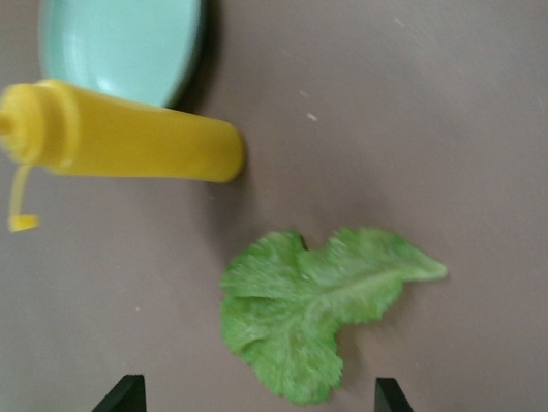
Q1. From the camera's point of view, which way should the gripper move to get away from the yellow squeeze bottle seen at (67,129), right or left?
A: left
B: right
A1. B

Q2. If someone named the wrong side of the leaf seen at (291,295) for the yellow squeeze bottle seen at (67,129) from the camera's view, which side would a correction say: right or left?
A: right
B: left
A2. B

Q3. A robot must reject the incorrect claim about distance to the camera. Which does it reject: the leaf is nearer or the yellow squeeze bottle seen at (67,129) is nearer?
A: the leaf is nearer
B: the yellow squeeze bottle is nearer
A3. A

Q4. In 'the leaf is ___ the camera than the yellow squeeze bottle seen at (67,129)', which phrase, farther from or closer to, would make the sentence right?
A: closer to
B: farther from
A4. B

